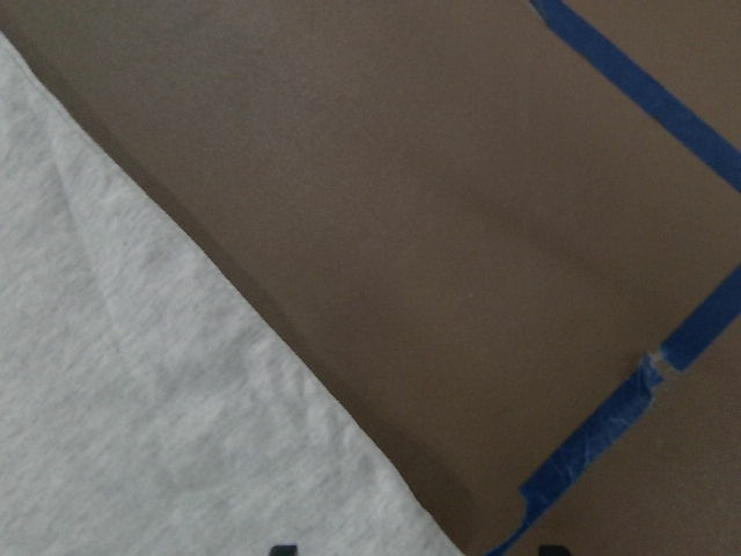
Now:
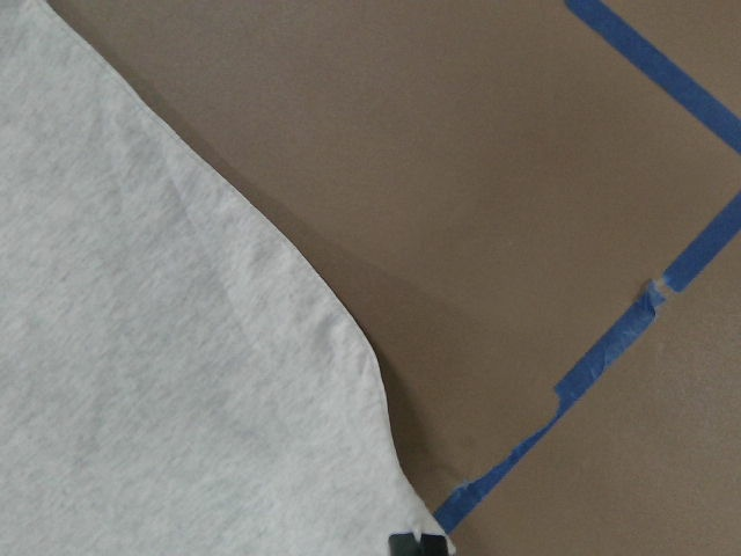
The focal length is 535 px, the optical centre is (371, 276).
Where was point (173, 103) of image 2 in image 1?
[83, 106]
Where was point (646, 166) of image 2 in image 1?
[639, 211]
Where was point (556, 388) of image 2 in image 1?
[522, 489]
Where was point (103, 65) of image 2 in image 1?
[8, 58]
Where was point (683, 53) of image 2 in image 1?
[683, 84]
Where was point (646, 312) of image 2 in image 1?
[640, 394]
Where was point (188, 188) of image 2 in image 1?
[84, 203]
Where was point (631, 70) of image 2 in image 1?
[622, 99]
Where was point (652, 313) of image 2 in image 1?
[647, 396]
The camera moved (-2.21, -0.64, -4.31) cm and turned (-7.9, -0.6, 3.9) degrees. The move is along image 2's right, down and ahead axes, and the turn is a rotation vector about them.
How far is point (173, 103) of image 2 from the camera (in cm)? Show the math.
Same point in image 1: (83, 106)
Lens distortion: small
Without the rotation = (83, 106) rotated by (7.9, 0.6, -3.9) degrees = (61, 43)
Shift in x = 61 - 173 = -112 px
Pixels from centre = 61 - 371 = -310 px
Depth = (focal length * move right - pixels from centre * move ahead) / shift = (535 * (-2.21) - (-310) * (-4.31)) / (-112) = (-1182.35 - 1336.1) / (-112) = -2518.45 / (-112) = 22.5 cm
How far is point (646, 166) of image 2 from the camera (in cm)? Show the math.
Same point in image 1: (639, 211)
Lens distortion: small
Without the rotation = (639, 211) rotated by (7.9, 0.6, -3.9) degrees = (646, 115)
Shift in y = 115 - 166 = -51 px
Pixels from centre = 115 - 276 = -161 px
Depth = (focal length * move down - pixels from centre * move ahead) / shift = (535 * (-0.64) - (-161) * (-4.31)) / (-51) = (-342.4 - 693.91) / (-51) = -1036.31 / (-51) = 20.3 cm
